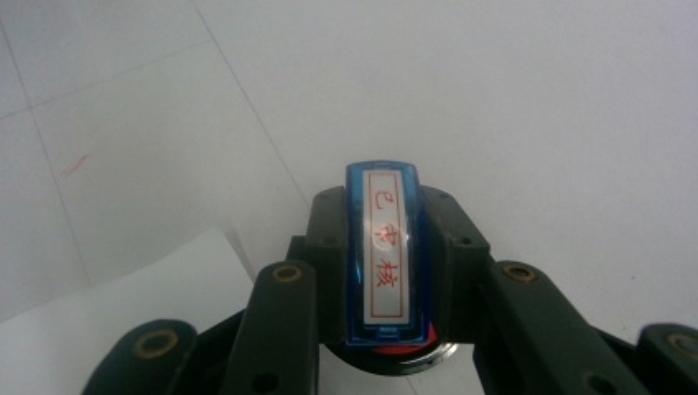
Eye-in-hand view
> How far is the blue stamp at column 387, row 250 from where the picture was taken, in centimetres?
Approximately 8.8 centimetres
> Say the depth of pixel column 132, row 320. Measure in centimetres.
Approximately 13.8 centimetres
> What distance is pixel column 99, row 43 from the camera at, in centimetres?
Approximately 18.4 centimetres
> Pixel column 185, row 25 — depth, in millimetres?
Approximately 191 millimetres
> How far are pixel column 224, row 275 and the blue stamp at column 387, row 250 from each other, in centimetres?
Approximately 8.5 centimetres
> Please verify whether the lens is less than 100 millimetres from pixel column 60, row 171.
No
